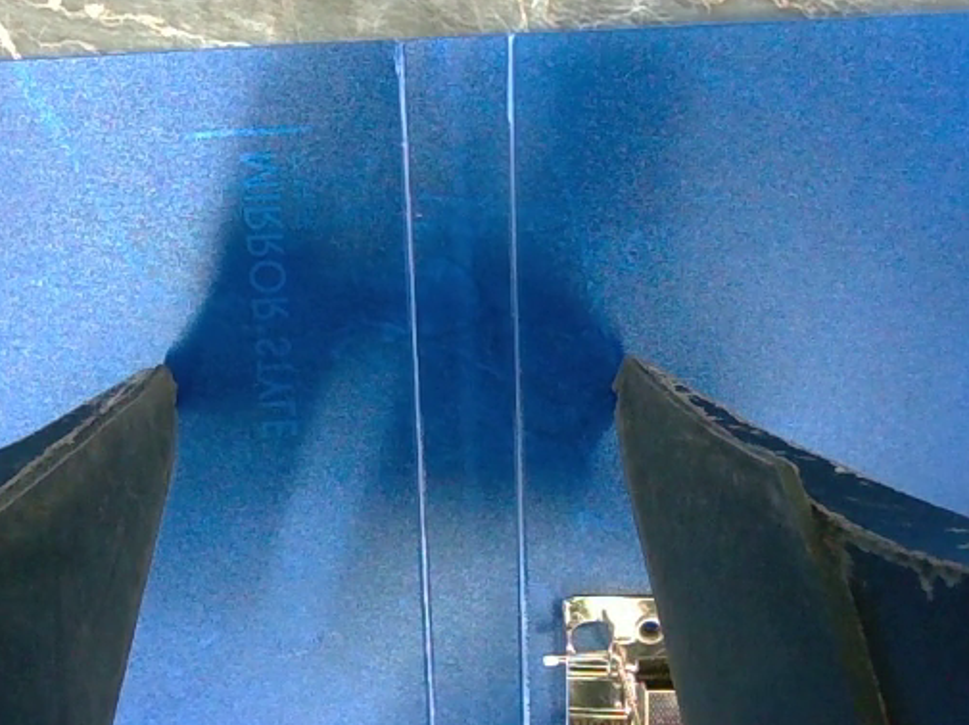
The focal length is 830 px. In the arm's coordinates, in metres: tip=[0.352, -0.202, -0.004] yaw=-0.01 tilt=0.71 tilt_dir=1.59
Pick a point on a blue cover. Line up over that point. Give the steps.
Blue cover: at (858, 213)
Going straight down, the gripper lands at: (395, 387)
Gap right in the image ≈ 0.078 m
Gap up in the image ≈ 0.032 m
Image right, in the arm's axes = (cos(yaw), sin(yaw)) = (cos(-0.01), sin(-0.01)) = (1.000, -0.010)
Image up, in the arm's axes = (-sin(yaw), cos(yaw)) = (0.010, 1.000)
Move = gap right · image right + gap up · image up = 0.078 · (1.000, -0.010) + 0.032 · (0.010, 1.000) = (0.078, 0.031) m
New position = tip + move = (0.352, -0.202) + (0.078, 0.031) = (0.430, -0.171) m
Length of the move = √(0.078² + 0.031²) = 0.084 m
Lined up before the move (within 0.02 m)? 0.084 ≥ 0.02, so no
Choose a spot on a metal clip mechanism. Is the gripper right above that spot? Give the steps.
Metal clip mechanism: at (622, 695)
Going straight down, the gripper lands at: (395, 387)
Gap right in the image ≈ 0.043 m
Gap up in the image ≈ -0.059 m
Image right, in the arm's axes = (cos(yaw), sin(yaw)) = (cos(-0.01), sin(-0.01)) = (1.000, -0.010)
Image up, in the arm's axes = (-sin(yaw), cos(yaw)) = (0.010, 1.000)
Move = gap right · image right + gap up · image up = 0.043 · (1.000, -0.010) + (-0.059) · (0.010, 1.000) = (0.042, -0.059) m
New position = tip + move = (0.352, -0.202) + (0.042, -0.059) = (0.394, -0.261) m
Length of the move = √(0.042² + (-0.059)²) = 0.072 m
Lined up (within 0.02 m)? 0.072 ≥ 0.02, so no
